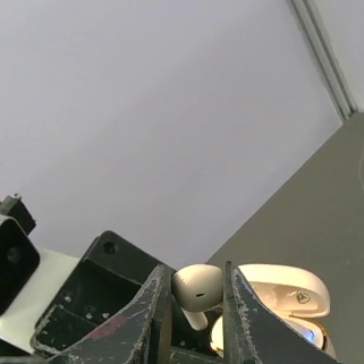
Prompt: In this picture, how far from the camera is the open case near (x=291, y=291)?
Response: 17.8 cm

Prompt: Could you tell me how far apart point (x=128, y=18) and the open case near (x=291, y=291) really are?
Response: 61.4 cm

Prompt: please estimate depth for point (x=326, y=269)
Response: 58.9 cm

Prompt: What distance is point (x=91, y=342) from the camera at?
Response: 8.4 cm

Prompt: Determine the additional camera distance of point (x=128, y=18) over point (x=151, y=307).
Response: 60.0 cm

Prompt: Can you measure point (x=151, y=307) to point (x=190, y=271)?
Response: 3.7 cm

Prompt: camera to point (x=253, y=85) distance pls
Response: 82.2 cm

